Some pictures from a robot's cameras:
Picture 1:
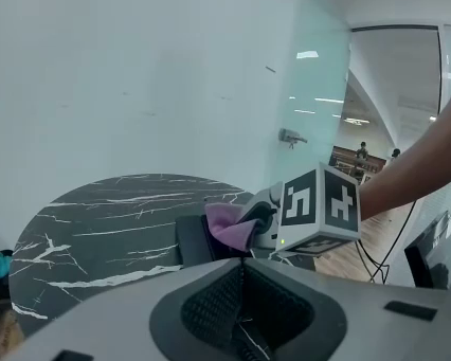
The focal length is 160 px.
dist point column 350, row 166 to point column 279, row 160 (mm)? around 3468 millimeters
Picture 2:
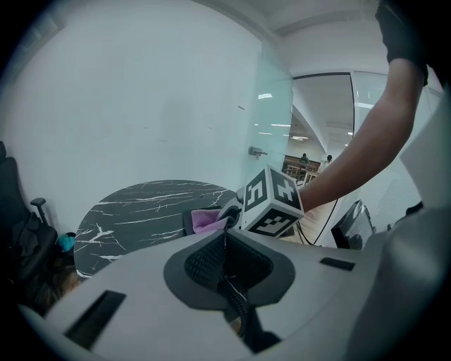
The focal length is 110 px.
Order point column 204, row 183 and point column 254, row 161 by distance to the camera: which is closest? point column 204, row 183
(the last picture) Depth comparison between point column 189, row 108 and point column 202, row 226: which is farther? point column 189, row 108
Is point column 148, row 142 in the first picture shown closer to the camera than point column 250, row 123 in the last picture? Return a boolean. true
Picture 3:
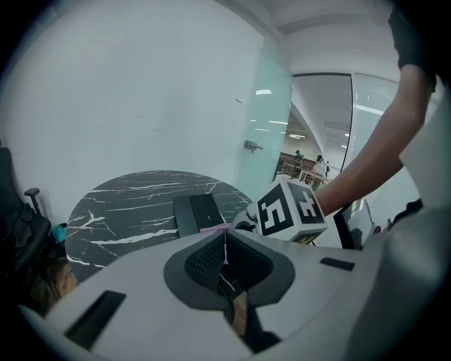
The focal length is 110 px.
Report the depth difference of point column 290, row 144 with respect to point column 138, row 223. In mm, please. around 3996 millimeters
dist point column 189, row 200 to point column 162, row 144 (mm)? around 602 millimeters
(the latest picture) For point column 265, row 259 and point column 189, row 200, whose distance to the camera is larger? point column 189, row 200
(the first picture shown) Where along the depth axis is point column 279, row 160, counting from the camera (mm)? around 1128 millimeters
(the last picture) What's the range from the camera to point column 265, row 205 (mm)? around 131 millimeters
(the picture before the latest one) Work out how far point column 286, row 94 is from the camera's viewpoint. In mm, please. around 1188 millimeters
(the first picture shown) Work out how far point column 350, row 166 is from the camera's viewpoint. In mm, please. around 3301 millimeters
